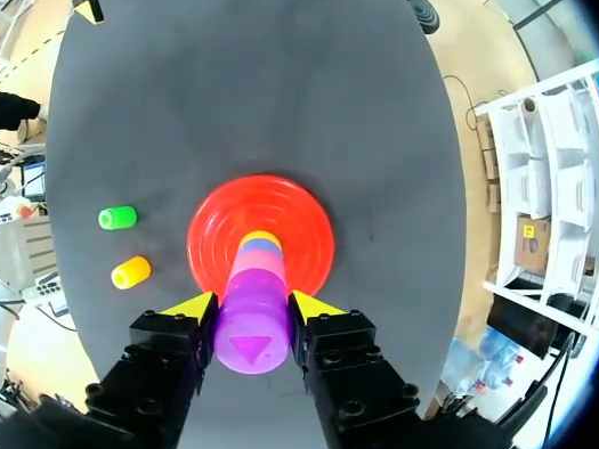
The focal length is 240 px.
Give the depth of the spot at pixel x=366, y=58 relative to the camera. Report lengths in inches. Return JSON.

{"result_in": 10.6}

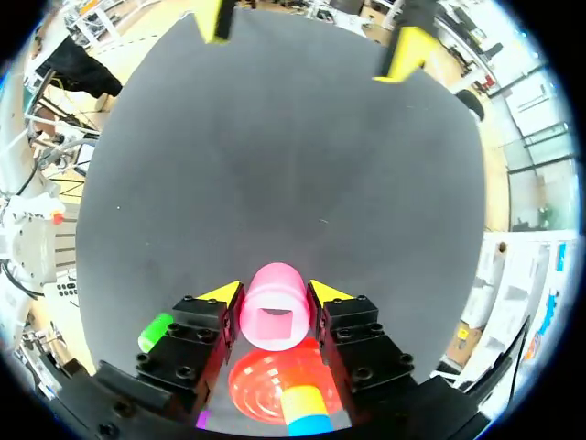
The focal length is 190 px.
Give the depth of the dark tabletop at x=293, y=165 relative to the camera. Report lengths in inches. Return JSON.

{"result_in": 7.0}

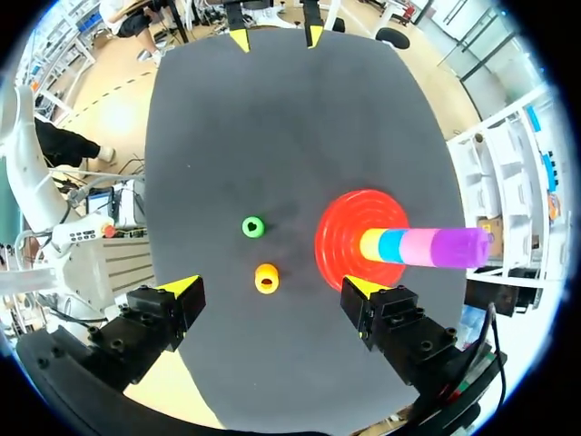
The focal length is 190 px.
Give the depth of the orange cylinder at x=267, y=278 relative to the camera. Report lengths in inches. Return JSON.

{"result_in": 9.0}

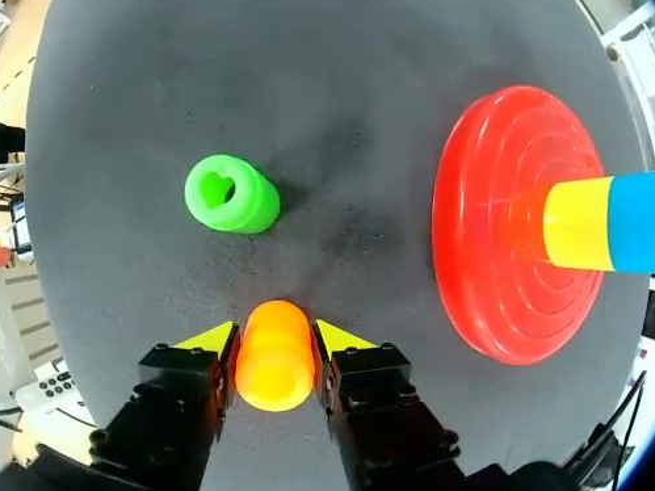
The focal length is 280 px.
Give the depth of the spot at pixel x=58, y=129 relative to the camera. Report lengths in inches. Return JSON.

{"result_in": 4.5}

